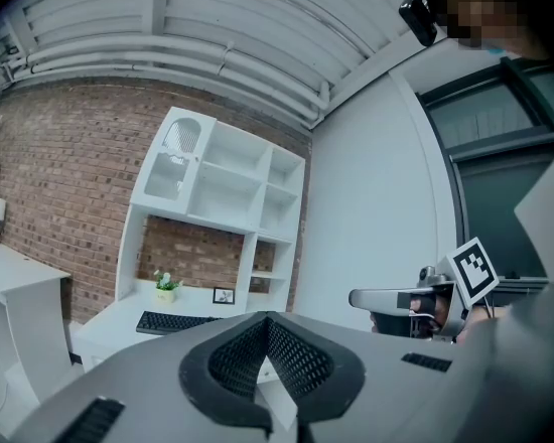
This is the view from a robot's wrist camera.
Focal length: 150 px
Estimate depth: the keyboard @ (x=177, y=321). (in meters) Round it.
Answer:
0.48 m
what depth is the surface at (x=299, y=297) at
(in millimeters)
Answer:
1300 mm
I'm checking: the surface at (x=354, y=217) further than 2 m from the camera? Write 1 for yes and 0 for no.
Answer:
0
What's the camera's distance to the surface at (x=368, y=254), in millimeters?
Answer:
909 mm
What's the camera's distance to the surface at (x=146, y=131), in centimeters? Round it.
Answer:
86 cm
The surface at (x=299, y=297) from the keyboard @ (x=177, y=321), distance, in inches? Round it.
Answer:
42 in
